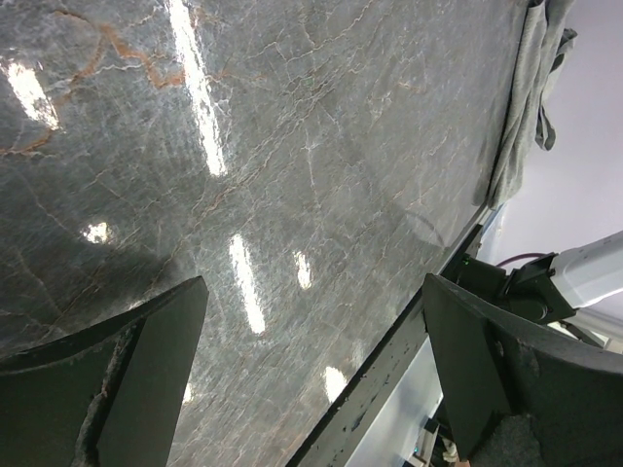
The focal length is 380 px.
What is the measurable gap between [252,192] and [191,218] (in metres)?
0.033

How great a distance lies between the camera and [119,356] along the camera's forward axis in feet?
0.278

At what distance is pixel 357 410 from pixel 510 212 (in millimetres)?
566

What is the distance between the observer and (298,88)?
17.2cm

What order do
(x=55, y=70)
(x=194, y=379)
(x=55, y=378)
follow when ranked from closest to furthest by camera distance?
(x=55, y=378)
(x=55, y=70)
(x=194, y=379)

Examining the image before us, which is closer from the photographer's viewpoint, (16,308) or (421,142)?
(16,308)

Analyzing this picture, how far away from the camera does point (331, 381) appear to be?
0.321 metres

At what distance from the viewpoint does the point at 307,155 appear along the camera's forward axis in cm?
19.3

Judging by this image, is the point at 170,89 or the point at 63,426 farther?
the point at 170,89

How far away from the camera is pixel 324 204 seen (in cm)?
22.2

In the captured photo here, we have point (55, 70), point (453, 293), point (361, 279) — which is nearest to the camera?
point (55, 70)

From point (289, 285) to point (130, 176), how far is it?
117mm

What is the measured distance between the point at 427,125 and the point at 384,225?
8.9 cm

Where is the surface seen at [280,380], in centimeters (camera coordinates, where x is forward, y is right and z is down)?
(24.9, -2.4, 9.5)

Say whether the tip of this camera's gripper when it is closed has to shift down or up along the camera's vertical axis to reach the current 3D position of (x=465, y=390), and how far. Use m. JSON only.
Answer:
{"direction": "down", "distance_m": 0.025}

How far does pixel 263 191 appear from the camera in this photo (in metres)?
0.176

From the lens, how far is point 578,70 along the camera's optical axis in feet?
1.928

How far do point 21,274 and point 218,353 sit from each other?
0.100 meters

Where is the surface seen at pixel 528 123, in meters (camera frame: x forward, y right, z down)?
(0.534, 0.298, -0.159)

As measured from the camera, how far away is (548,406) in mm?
67

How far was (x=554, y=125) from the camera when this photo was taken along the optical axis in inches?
25.58

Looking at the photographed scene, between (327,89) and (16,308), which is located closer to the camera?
(16,308)

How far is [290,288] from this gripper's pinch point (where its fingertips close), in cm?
7.4

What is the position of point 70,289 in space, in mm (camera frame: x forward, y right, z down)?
(118, -77, 17)

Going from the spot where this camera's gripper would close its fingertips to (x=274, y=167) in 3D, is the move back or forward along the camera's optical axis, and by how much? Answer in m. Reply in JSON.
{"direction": "forward", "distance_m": 0.027}

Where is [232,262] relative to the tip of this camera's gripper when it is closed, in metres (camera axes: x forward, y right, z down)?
(0.025, -0.037, -0.006)

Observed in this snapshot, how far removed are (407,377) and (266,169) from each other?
468 mm
